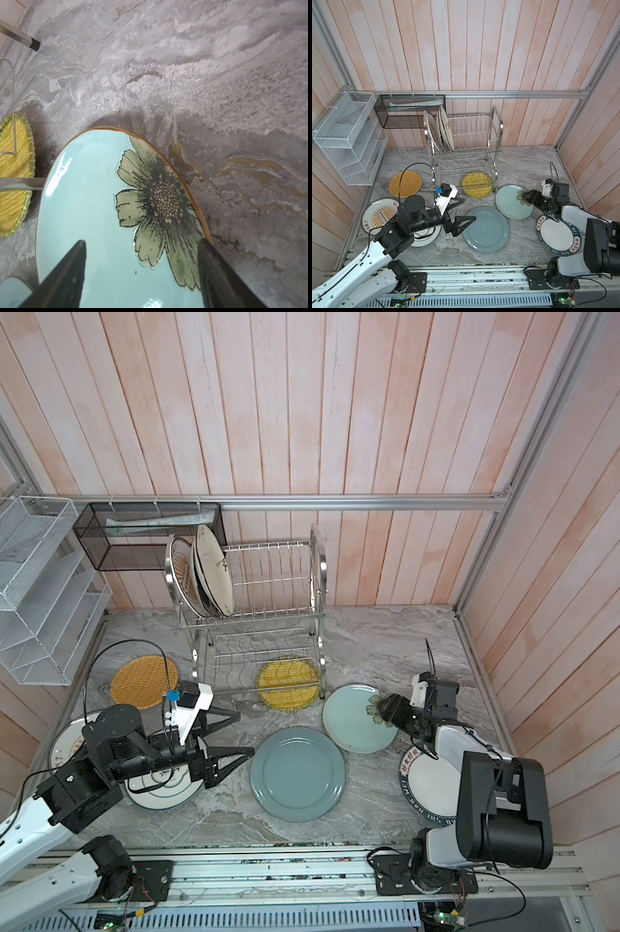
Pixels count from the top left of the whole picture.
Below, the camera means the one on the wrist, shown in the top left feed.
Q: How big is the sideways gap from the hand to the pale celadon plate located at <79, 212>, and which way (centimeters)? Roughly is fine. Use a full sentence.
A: The TCP must translate sideways to align with the pale celadon plate located at <79, 212>, by 6 centimeters to the left.
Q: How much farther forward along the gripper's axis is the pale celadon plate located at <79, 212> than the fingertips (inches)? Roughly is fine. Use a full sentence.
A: Along the tool axis, the pale celadon plate located at <79, 212> sits beyond the tool tip by 3 inches.
